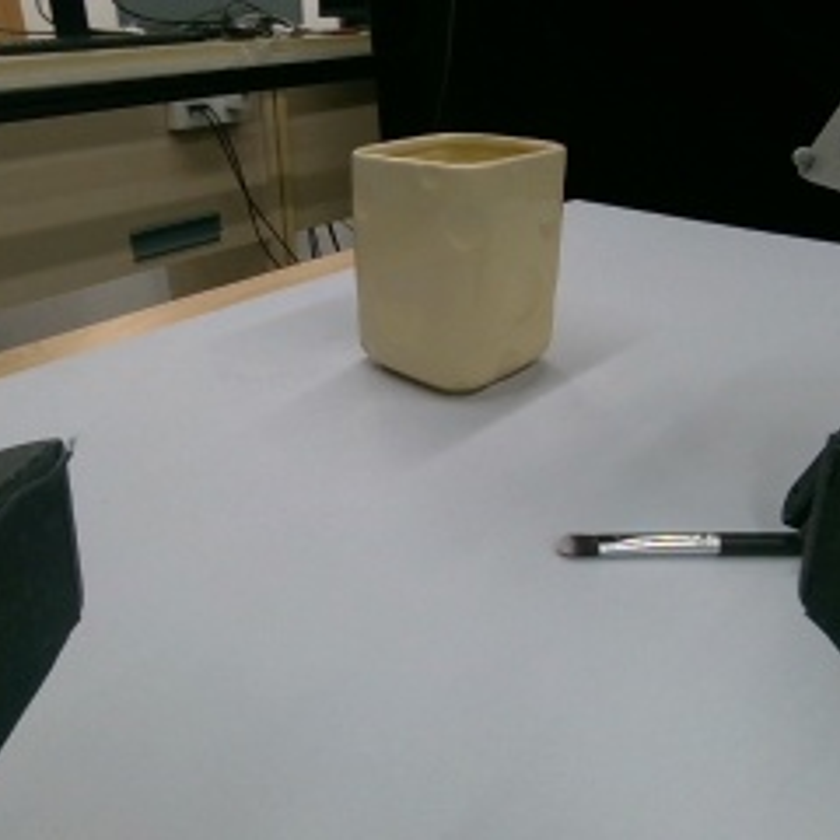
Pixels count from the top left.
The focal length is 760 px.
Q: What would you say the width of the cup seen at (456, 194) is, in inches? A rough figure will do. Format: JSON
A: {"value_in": 4}
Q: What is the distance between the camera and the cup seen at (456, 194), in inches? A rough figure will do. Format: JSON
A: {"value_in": 13}
